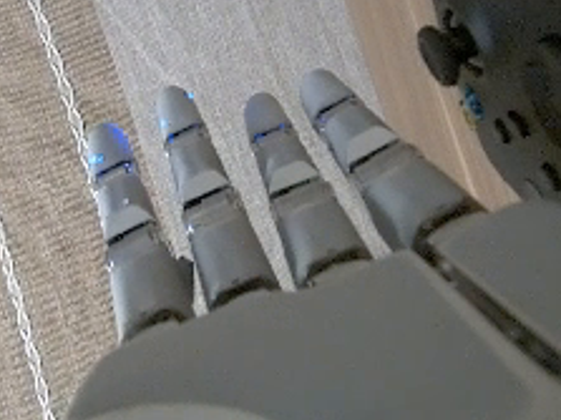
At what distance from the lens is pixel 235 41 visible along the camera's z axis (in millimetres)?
508

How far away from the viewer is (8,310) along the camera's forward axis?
511 mm

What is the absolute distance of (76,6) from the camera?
49.6 centimetres

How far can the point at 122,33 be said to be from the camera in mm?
501

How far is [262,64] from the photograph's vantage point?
0.510 meters

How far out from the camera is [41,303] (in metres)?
0.512

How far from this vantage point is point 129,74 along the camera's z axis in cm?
50.5
